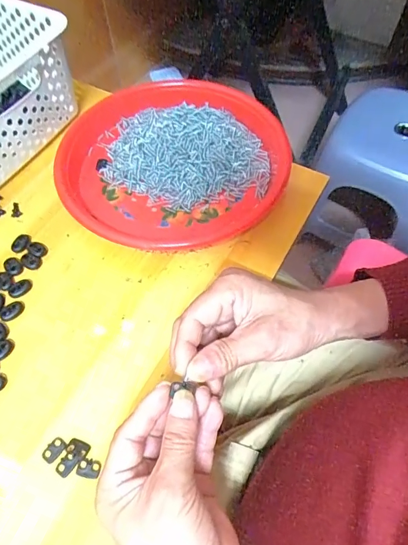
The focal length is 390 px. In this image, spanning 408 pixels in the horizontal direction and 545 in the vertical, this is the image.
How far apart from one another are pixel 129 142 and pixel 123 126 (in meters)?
0.055

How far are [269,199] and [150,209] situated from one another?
0.428 ft

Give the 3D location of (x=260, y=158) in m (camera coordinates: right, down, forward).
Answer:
(0.065, -0.132, 0.457)

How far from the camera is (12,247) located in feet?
1.329

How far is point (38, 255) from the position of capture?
1.308 ft

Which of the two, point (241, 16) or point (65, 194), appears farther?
point (241, 16)

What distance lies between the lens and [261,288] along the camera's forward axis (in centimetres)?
28.6

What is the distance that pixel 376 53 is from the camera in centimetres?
114.7

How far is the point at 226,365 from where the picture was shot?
27.9 centimetres

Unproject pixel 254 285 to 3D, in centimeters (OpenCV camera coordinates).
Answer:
(3.7, 0.9, 28.6)

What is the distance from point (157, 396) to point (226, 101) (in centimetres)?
37.6

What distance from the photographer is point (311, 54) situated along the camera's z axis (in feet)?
3.719

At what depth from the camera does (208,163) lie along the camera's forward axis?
1.405ft

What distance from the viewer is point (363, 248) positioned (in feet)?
1.393

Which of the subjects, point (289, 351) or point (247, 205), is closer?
point (289, 351)

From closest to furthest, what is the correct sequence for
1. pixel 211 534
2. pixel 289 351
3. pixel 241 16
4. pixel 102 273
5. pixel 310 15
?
pixel 211 534 < pixel 289 351 < pixel 102 273 < pixel 241 16 < pixel 310 15

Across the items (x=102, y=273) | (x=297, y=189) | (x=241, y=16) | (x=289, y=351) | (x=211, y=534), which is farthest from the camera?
(x=241, y=16)

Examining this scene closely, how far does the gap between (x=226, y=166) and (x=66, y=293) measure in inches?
8.50

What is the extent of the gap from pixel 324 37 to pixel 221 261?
3.050 ft

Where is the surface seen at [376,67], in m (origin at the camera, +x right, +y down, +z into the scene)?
(0.534, -0.634, 1.215)

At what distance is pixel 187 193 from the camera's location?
0.427 meters

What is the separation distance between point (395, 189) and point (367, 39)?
0.577m

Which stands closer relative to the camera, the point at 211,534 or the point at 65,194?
the point at 211,534
